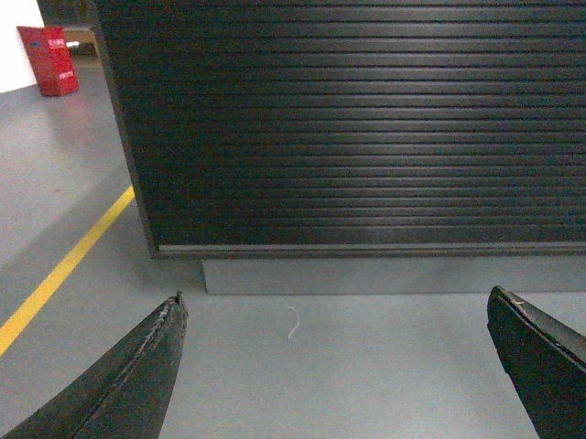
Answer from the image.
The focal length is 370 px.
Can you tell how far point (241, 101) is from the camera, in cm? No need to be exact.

Depth: 65cm.

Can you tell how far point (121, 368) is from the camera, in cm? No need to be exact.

Depth: 7cm.

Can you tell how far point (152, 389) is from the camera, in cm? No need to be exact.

Depth: 8cm.

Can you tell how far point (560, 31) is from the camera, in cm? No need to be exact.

Depth: 61cm.

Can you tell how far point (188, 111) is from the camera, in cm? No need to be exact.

Depth: 65cm.

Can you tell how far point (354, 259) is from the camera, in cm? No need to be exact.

Depth: 85cm.

